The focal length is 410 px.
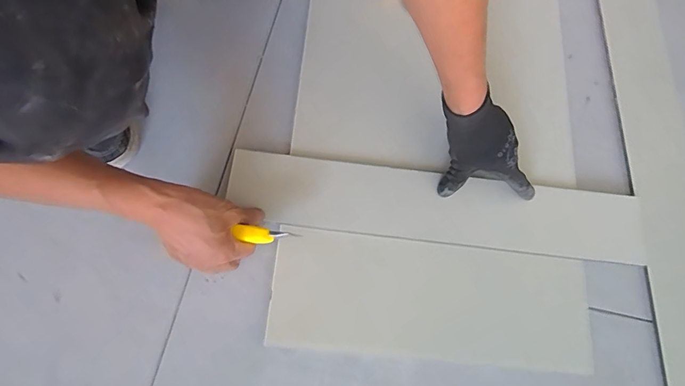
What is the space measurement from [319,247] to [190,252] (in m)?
0.153

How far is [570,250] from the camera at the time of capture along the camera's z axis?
19.71 inches

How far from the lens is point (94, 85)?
0.713 feet

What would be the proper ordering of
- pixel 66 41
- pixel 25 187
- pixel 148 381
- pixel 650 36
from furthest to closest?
1. pixel 650 36
2. pixel 148 381
3. pixel 25 187
4. pixel 66 41

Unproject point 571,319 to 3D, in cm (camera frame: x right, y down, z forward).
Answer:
(27.0, 14.9, 47.9)

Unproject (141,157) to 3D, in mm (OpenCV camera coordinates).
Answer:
(-255, -46, 515)

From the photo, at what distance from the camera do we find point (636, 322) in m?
0.476

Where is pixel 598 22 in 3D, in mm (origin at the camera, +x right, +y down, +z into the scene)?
(388, -259, 615)

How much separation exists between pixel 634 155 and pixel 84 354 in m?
0.712

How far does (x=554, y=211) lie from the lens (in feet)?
1.683

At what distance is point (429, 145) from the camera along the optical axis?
53.4 cm

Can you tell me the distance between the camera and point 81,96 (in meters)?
0.215

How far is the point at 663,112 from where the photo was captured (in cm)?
56.1

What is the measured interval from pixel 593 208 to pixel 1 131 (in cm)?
58.7

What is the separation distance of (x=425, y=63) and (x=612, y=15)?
12.23 inches

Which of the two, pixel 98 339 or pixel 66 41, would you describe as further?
pixel 98 339

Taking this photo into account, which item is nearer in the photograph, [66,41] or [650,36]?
[66,41]

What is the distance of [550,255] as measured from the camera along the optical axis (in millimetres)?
500

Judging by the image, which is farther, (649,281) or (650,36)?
(650,36)

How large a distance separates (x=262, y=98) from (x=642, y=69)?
0.547 metres

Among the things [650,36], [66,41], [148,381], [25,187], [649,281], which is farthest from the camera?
[650,36]

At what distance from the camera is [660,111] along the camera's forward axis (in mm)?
562

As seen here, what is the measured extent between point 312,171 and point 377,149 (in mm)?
92
